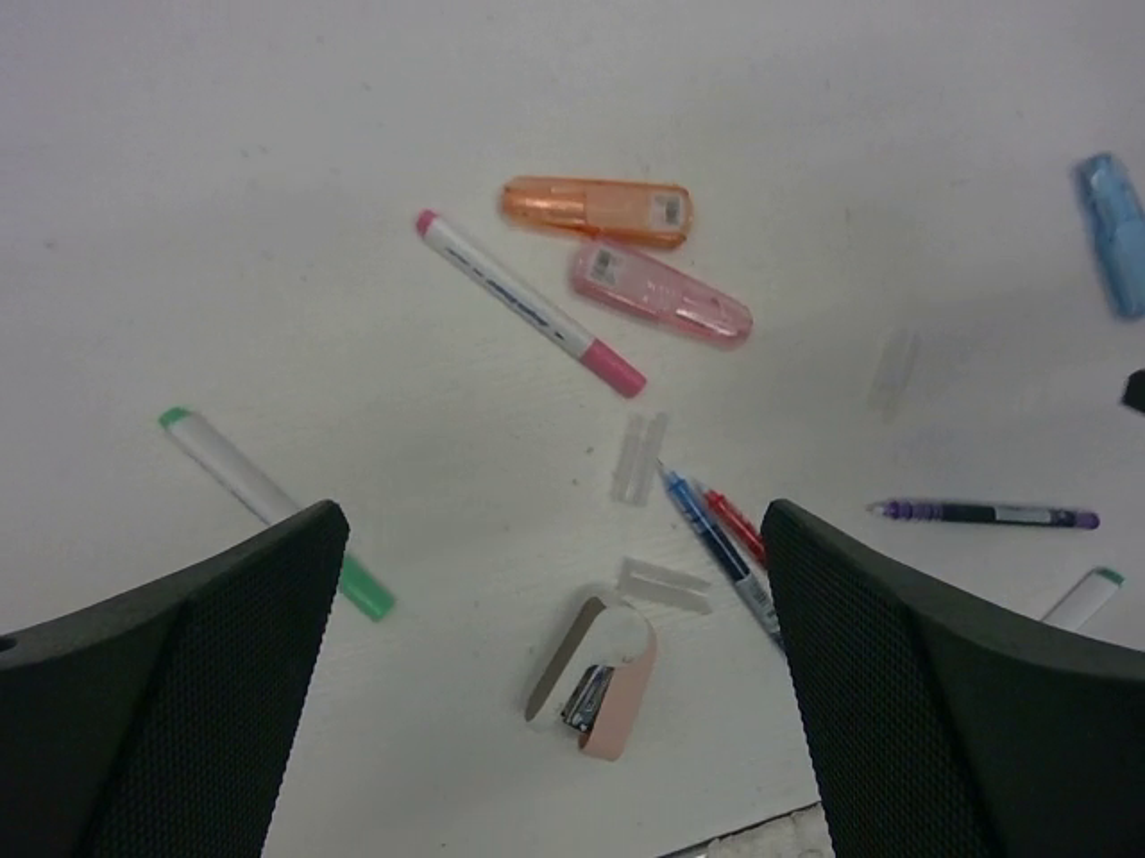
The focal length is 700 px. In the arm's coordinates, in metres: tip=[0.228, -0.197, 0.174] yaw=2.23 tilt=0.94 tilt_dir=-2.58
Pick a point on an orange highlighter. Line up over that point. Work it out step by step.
Orange highlighter: pixel (596, 206)
Where the gripper would land: (511, 522)
Offset right in the picture ≈ 0.035 m
Offset up in the picture ≈ 0.138 m
Picture right, in the arm's axes = (cos(yaw), sin(yaw)) = (cos(2.23), sin(2.23)) = (-0.612, 0.790)
Picture up, in the arm's axes = (-sin(yaw), cos(yaw)) = (-0.790, -0.612)
Move = offset right × picture right + offset up × picture up = 0.035 × (-0.612, 0.790) + 0.138 × (-0.790, -0.612) = (-0.130, -0.057) m
Target = tip + move = (0.228, -0.197) + (-0.130, -0.057) = (0.098, -0.254) m
Distance to move = √((-0.130)² + (-0.057)²) = 0.142 m
Already lined up (within 0.02 m)? 0.142 ≥ 0.02, so no
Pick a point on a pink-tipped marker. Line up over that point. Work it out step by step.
Pink-tipped marker: pixel (528, 302)
Where the gripper would land: (511, 522)
Offset right in the picture ≈ 0.006 m
Offset up in the picture ≈ 0.096 m
Picture right, in the arm's axes = (cos(yaw), sin(yaw)) = (cos(2.23), sin(2.23)) = (-0.612, 0.790)
Picture up, in the arm's axes = (-sin(yaw), cos(yaw)) = (-0.790, -0.612)
Move = offset right × picture right + offset up × picture up = 0.006 × (-0.612, 0.790) + 0.096 × (-0.790, -0.612) = (-0.080, -0.054) m
Target = tip + move = (0.228, -0.197) + (-0.080, -0.054) = (0.148, -0.251) m
Distance to move = √((-0.080)² + (-0.054)²) = 0.097 m
Already lined up (within 0.02 m)? 0.097 ≥ 0.02, so no
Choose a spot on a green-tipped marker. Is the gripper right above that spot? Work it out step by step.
Green-tipped marker: pixel (233, 471)
Where the gripper would land: (511, 522)
Offset right in the picture ≈ -0.116 m
Offset up in the picture ≈ 0.022 m
Picture right, in the arm's axes = (cos(yaw), sin(yaw)) = (cos(2.23), sin(2.23)) = (-0.612, 0.790)
Picture up, in the arm's axes = (-sin(yaw), cos(yaw)) = (-0.790, -0.612)
Move = offset right × picture right + offset up × picture up = -0.116 × (-0.612, 0.790) + 0.022 × (-0.790, -0.612) = (0.054, -0.105) m
Target = tip + move = (0.228, -0.197) + (0.054, -0.105) = (0.282, -0.302) m
Distance to move = √(0.054² + (-0.105)²) = 0.118 m
Lined up (within 0.02 m)? 0.118 ≥ 0.02, so no
